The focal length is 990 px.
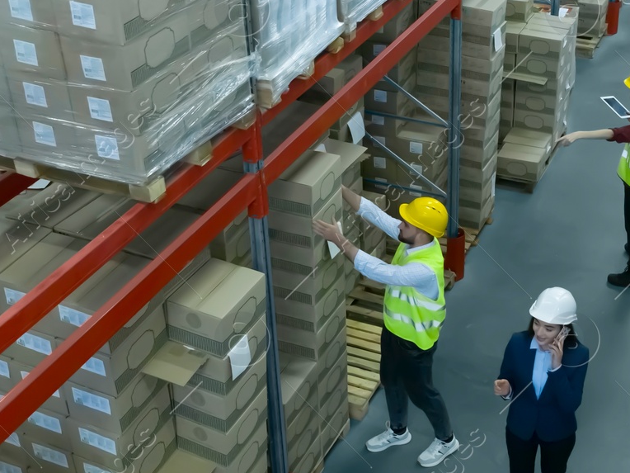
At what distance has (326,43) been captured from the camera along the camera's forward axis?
505cm

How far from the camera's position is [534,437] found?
503cm

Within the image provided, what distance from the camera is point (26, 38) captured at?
148 inches

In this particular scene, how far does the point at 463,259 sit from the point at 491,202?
2.73 ft

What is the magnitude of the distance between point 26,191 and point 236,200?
3.69 feet

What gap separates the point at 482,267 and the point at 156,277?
13.6 ft

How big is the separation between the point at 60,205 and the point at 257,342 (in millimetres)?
1150

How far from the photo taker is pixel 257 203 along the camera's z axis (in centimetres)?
489

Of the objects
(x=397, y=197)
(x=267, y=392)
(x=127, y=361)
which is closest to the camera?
(x=127, y=361)

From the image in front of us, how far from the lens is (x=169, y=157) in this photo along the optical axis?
4.01 meters

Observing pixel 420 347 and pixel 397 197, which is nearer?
pixel 420 347

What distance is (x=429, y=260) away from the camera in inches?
211

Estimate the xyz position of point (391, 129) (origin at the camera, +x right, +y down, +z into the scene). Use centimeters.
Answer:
(58, -82, 747)

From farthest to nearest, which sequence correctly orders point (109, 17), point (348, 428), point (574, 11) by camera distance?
1. point (574, 11)
2. point (348, 428)
3. point (109, 17)

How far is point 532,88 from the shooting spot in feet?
28.3

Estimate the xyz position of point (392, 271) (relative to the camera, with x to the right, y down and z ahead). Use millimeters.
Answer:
(421, 192, 5378)

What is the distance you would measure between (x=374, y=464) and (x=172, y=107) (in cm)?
309

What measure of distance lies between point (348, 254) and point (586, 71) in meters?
6.48

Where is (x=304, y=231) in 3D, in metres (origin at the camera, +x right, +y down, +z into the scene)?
(-0.05, -0.03, 5.45)

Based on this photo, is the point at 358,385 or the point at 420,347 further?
the point at 358,385

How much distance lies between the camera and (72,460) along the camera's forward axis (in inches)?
191

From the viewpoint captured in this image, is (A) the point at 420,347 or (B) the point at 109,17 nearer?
(B) the point at 109,17

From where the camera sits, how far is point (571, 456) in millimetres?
6097
